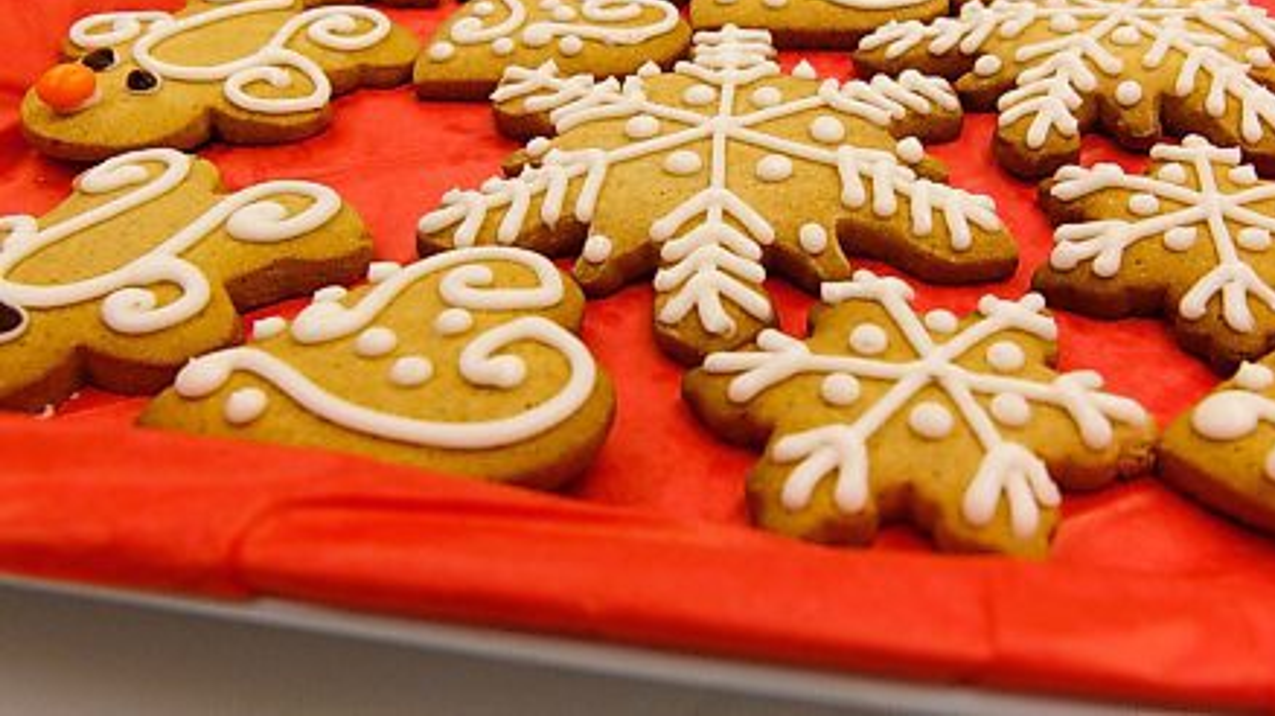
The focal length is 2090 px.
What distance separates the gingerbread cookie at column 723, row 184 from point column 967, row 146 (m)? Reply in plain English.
Straight-line distance, the gingerbread cookie at column 723, row 184 to point column 967, row 146: 0.064 m.
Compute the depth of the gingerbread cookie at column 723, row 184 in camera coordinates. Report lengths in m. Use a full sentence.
The distance between the lens and the gingerbread cookie at column 723, row 184 is 0.357 m.
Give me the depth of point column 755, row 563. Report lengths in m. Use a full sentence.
The depth of point column 755, row 563 is 0.259 m.
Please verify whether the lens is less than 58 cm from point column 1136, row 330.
Yep.
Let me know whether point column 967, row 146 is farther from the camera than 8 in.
Yep.
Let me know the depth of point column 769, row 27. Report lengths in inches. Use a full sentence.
The distance from the camera to point column 769, row 27 is 17.1 in.
